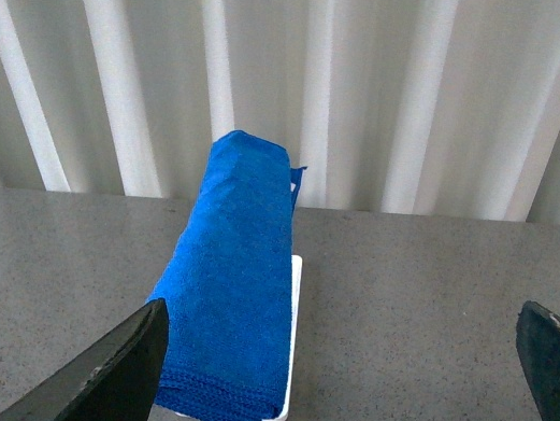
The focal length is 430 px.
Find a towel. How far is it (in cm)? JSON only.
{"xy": [225, 282], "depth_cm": 28.9}
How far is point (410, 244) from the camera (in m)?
0.643
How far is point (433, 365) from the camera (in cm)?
44.5
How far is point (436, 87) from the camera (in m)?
0.582
